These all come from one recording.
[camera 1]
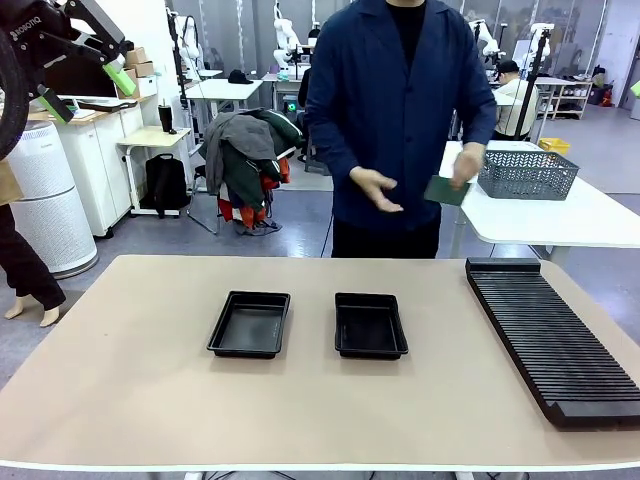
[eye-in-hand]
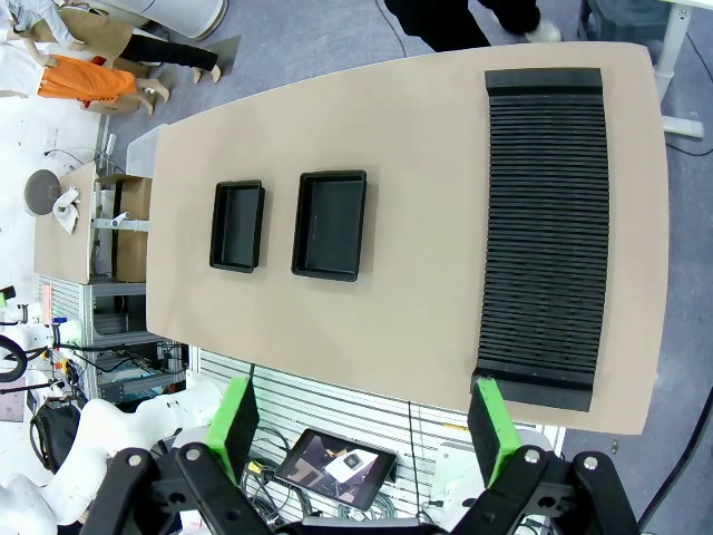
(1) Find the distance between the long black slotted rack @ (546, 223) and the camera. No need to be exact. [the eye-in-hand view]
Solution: approx. 0.5 m
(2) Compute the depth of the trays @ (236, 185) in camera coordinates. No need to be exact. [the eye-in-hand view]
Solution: approx. 0.8 m
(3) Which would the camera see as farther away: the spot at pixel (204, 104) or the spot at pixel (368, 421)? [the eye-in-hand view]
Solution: the spot at pixel (204, 104)
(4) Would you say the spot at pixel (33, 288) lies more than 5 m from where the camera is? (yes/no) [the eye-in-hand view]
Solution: no
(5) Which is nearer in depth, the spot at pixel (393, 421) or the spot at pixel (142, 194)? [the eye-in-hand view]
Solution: the spot at pixel (393, 421)
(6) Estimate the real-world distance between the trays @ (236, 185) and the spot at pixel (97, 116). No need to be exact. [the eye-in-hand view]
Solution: approx. 3.2 m
